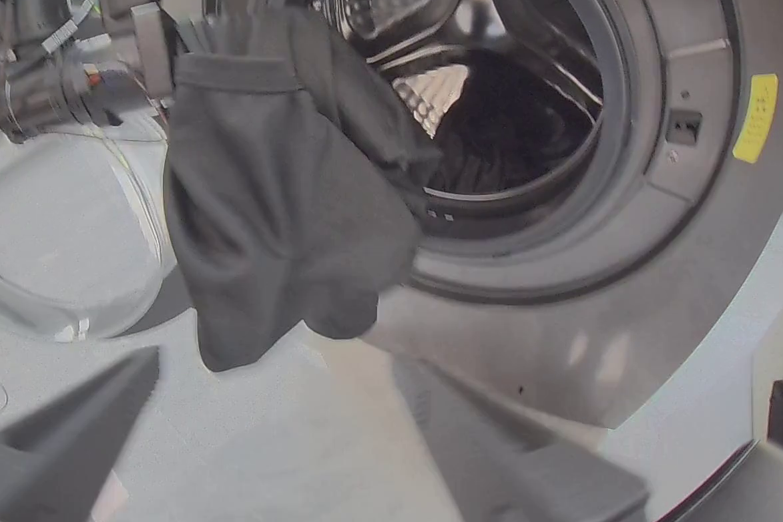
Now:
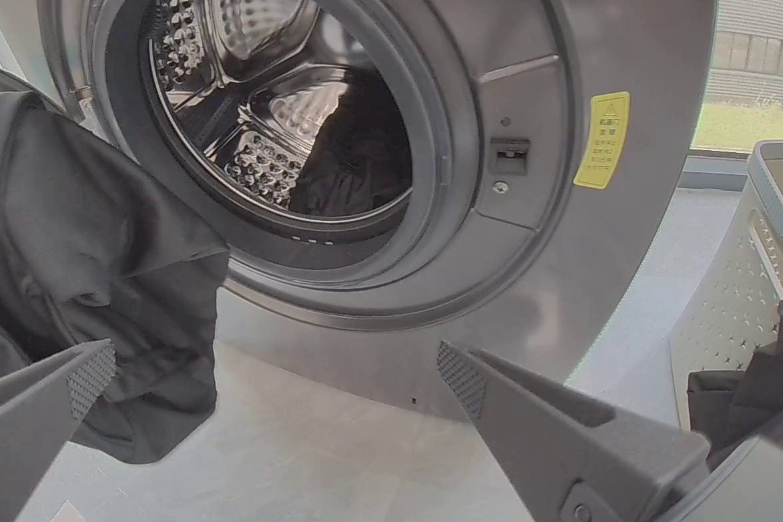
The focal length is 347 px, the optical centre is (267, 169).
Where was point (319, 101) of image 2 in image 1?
[442, 84]
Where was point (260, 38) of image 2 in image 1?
[394, 17]
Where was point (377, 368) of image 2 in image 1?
[495, 353]
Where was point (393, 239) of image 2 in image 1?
[561, 207]
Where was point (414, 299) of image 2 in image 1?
[563, 274]
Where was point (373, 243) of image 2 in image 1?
[527, 217]
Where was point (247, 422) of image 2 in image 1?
[342, 402]
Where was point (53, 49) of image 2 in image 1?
[214, 3]
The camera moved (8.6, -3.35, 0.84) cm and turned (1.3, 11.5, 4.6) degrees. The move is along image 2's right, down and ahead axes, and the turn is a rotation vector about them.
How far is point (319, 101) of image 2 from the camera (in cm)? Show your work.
Match in image 1: (442, 84)
Lens distortion: too large to triangulate
Depth by eye ≈ 56.8 cm
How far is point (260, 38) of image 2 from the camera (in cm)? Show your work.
Match in image 1: (394, 17)
Lens distortion: too large to triangulate
Depth by eye ≈ 54.0 cm
